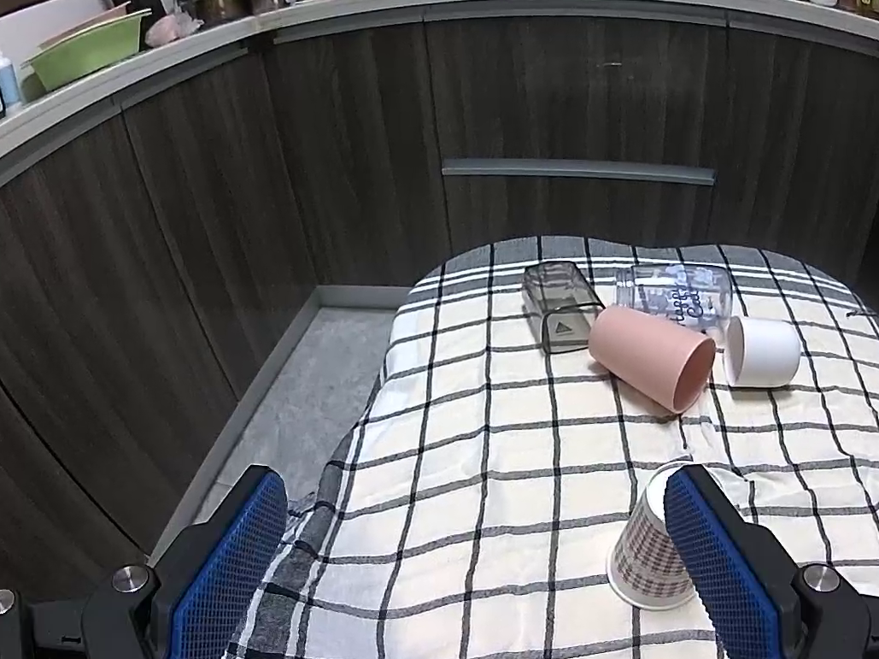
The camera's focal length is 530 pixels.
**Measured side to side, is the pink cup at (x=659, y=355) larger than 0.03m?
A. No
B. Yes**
B.

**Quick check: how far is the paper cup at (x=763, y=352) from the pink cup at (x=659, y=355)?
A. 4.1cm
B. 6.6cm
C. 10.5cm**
C.

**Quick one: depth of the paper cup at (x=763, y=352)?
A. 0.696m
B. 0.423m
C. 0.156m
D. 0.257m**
B.

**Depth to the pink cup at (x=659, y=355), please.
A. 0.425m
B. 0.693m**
A.

